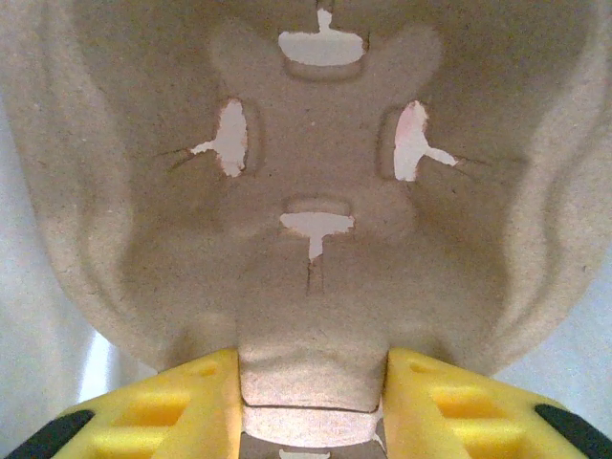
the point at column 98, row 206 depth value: 8 centimetres
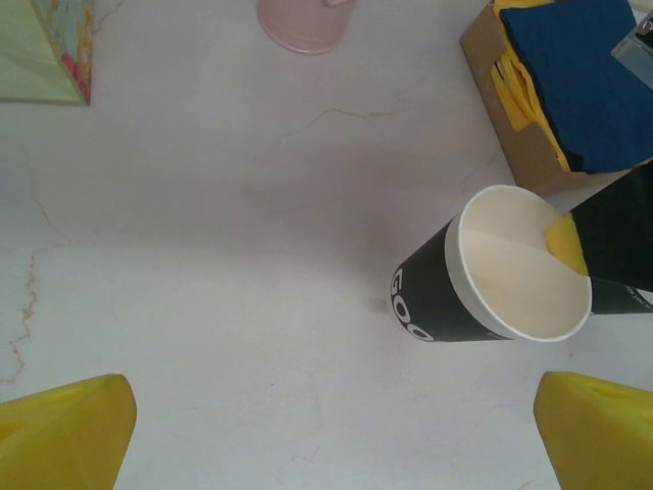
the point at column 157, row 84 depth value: 35 centimetres
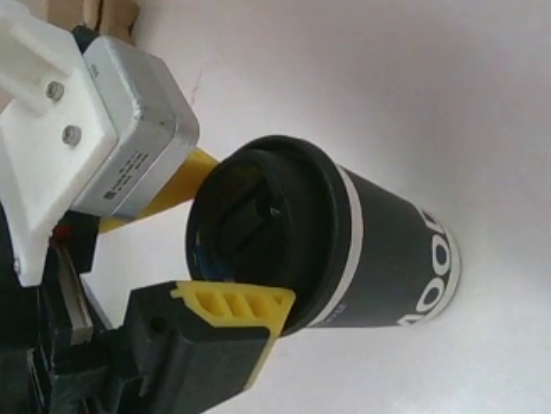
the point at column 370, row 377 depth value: 38 centimetres
